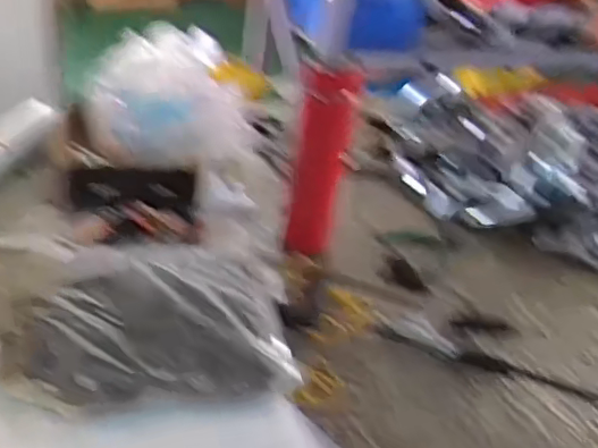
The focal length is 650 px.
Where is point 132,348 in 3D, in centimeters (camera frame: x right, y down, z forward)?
(-14.8, 11.0, 55.1)

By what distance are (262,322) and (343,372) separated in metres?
0.095

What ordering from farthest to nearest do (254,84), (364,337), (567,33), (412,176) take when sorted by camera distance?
(567,33) → (254,84) → (412,176) → (364,337)

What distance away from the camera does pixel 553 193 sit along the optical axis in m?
0.973

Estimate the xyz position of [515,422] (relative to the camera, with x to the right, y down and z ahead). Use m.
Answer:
(0.201, 0.188, 0.626)

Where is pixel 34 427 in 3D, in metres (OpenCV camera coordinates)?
(-0.213, 0.163, 0.487)

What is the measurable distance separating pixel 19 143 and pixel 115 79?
6.33 inches

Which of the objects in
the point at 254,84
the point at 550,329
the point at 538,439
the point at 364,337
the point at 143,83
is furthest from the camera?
the point at 254,84

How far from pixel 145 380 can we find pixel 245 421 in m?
0.092

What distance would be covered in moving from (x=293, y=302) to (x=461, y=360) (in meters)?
0.185

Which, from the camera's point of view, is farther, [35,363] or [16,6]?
[16,6]

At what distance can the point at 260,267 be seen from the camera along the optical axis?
75.3 cm

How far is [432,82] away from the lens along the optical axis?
124.1 cm

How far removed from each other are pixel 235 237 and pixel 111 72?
11.42 inches

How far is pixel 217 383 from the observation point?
21.70 inches

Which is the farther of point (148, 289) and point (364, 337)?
point (364, 337)

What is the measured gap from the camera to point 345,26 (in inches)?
91.31

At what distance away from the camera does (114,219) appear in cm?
79.1

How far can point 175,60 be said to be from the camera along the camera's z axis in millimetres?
898

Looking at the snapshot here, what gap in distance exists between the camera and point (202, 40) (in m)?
2.829

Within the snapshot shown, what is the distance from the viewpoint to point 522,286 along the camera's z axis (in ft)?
2.676

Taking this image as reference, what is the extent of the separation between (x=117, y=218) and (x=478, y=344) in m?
0.447

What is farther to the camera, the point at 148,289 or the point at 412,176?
the point at 412,176
